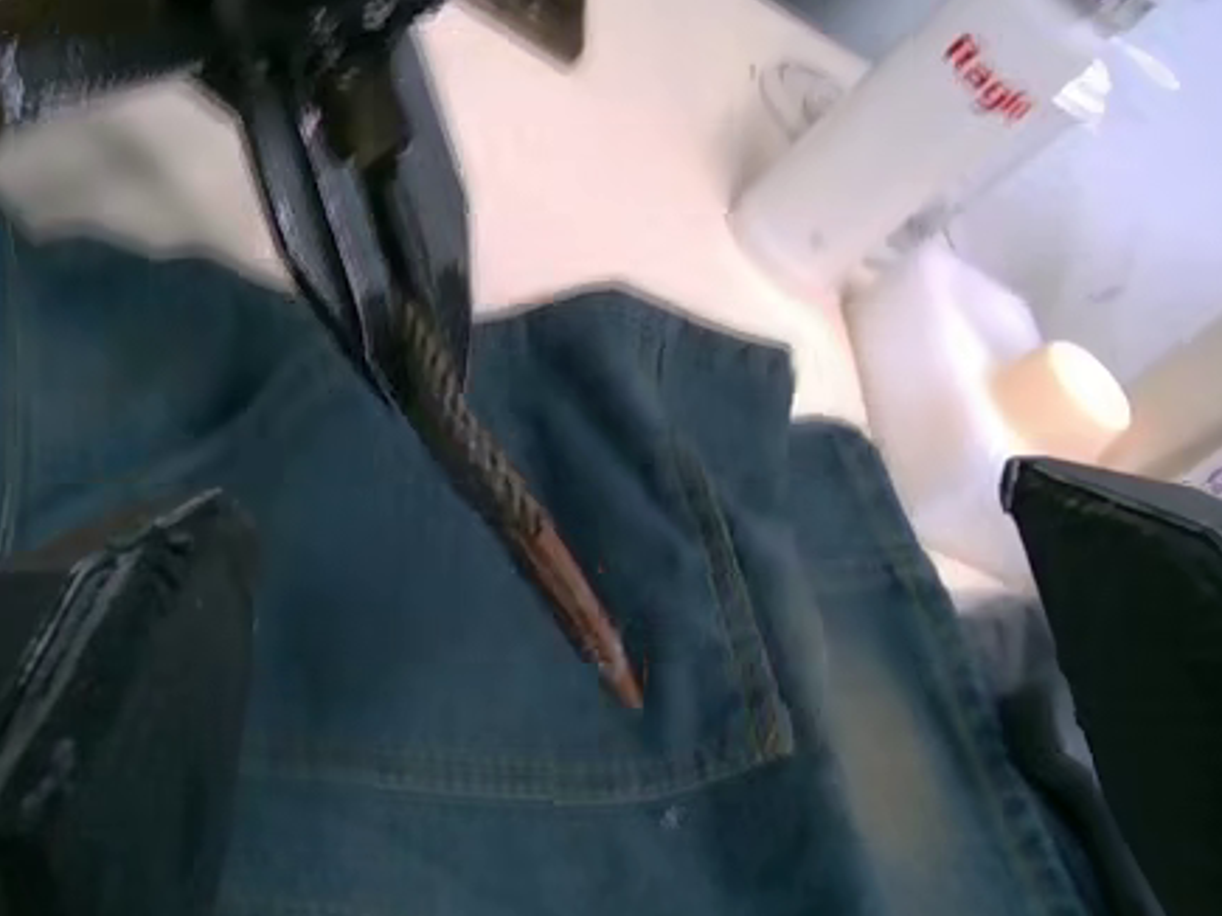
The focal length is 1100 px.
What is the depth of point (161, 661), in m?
0.074
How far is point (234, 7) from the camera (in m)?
0.171
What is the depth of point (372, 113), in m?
0.181
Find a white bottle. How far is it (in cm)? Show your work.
Position in the image: (936, 116)
Edge pixels: (918, 29), (1027, 142)
Apparent span = √((1027 − 918)² + (142 − 29)²) = 157 px
True span ≈ 6.6 cm
Depth = focal length × true span / apparent span = 1100 × 6.6 / 157 = 46.2 cm
